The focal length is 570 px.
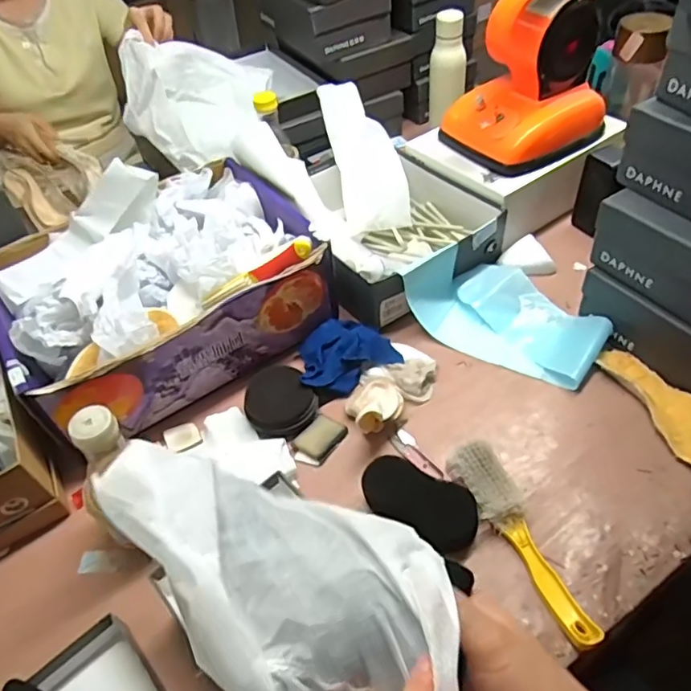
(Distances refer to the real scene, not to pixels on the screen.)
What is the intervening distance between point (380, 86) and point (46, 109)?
2.301ft

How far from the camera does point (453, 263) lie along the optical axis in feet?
2.68

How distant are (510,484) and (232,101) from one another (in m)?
0.80

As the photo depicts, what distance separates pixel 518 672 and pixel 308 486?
404 millimetres

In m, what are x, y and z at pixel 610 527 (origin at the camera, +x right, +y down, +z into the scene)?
(0.276, 0.189, 0.590)

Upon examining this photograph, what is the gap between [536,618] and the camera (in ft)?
1.79

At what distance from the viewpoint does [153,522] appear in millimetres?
323

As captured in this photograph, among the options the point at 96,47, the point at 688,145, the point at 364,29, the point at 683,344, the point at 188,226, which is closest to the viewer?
the point at 688,145

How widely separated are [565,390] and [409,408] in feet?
0.65

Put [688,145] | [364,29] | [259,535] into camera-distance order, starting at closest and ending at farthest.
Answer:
[259,535] → [688,145] → [364,29]

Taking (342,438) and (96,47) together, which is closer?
(342,438)

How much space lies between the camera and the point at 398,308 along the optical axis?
79.7 centimetres

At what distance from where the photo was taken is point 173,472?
13.88 inches

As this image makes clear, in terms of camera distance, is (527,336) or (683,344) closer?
(683,344)

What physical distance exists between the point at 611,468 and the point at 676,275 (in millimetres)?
228

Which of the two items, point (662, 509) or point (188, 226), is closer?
point (662, 509)

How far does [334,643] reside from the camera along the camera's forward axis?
0.29 m

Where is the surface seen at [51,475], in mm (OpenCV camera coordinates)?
(-344, 152, 664)

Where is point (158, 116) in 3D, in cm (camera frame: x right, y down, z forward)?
(-32.0, -39.2, 97.3)

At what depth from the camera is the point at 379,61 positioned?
106.5 cm

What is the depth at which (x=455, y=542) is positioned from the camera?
1.962 feet

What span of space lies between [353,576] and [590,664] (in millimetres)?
860

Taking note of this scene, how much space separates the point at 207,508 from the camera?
0.35 metres
